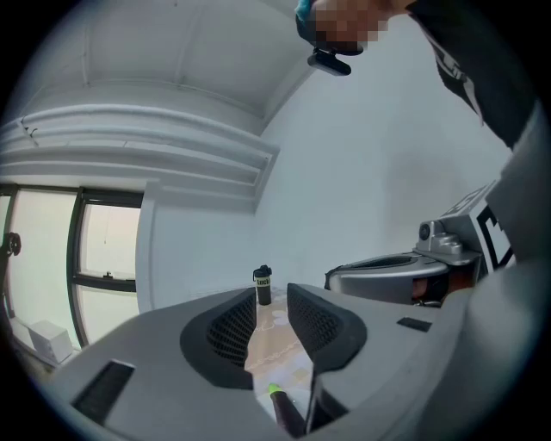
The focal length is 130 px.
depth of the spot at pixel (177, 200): 94 centimeters
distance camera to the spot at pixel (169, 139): 71 centimeters
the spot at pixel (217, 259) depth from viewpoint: 103 centimeters
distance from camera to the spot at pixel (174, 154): 87 centimeters
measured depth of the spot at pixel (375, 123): 42 centimeters
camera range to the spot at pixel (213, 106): 120 centimeters
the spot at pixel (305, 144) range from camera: 79 centimeters
